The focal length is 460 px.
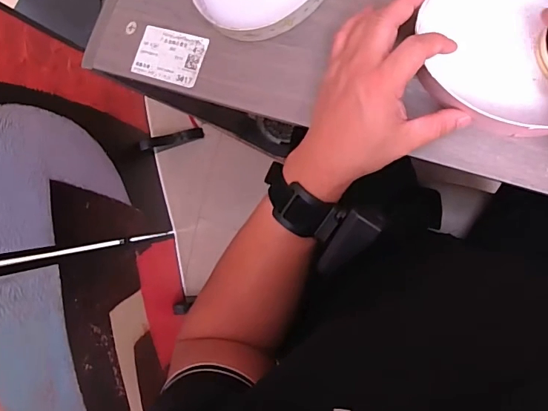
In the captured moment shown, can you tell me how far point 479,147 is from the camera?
36.9cm

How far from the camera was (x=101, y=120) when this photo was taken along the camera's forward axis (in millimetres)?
921

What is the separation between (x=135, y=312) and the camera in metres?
0.904

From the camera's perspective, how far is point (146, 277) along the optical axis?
38.52 inches

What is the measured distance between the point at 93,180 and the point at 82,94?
0.562 ft

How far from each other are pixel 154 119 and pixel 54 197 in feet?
1.577

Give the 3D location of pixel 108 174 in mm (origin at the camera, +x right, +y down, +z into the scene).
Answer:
(-346, -53, 894)

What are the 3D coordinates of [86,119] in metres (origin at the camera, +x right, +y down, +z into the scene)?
(-0.395, -0.156, 0.863)

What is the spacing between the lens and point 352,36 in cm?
35.2

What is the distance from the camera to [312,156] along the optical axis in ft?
1.171

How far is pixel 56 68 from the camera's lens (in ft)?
2.566

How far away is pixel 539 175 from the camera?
35.7 cm

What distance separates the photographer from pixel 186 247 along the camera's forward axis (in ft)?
3.837

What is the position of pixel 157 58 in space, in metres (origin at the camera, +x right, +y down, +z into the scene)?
(-0.126, -0.139, 0.437)
